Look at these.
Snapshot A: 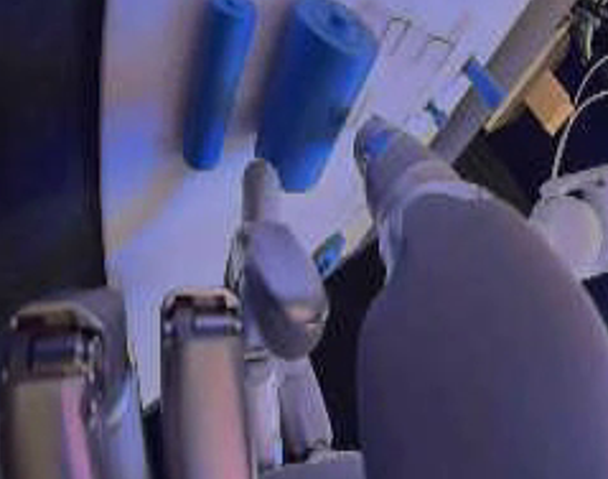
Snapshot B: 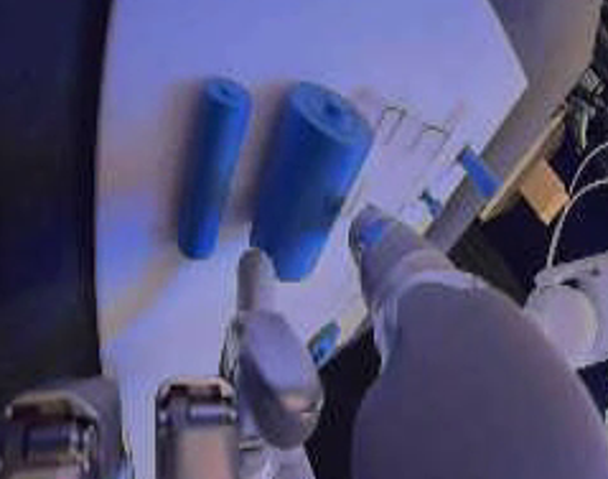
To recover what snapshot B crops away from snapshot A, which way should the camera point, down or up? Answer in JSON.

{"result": "down"}

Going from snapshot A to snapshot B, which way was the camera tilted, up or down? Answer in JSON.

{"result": "up"}

